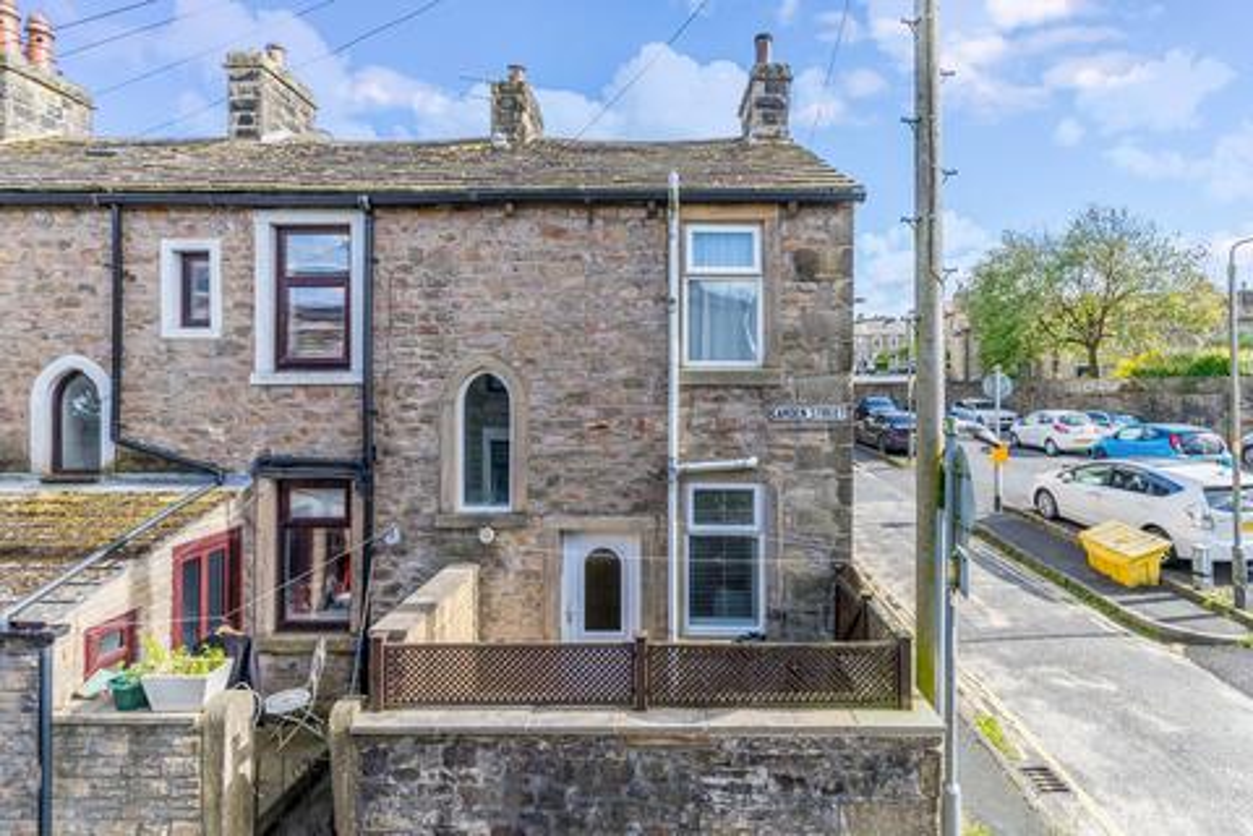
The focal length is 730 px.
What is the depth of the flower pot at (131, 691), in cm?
623.0
